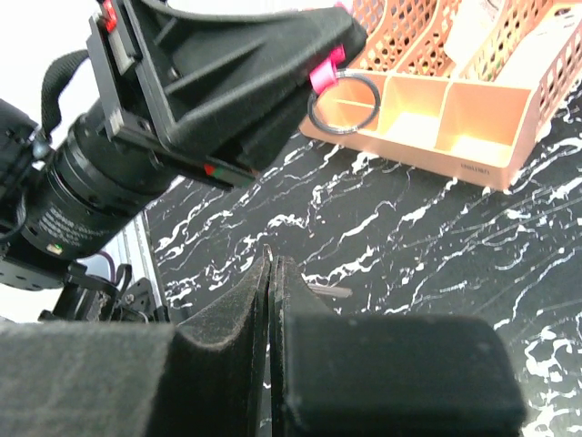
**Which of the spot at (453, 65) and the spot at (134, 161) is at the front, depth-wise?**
The spot at (134, 161)

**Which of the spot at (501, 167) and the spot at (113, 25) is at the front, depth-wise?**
The spot at (113, 25)

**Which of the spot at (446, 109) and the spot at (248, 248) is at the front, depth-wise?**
The spot at (446, 109)

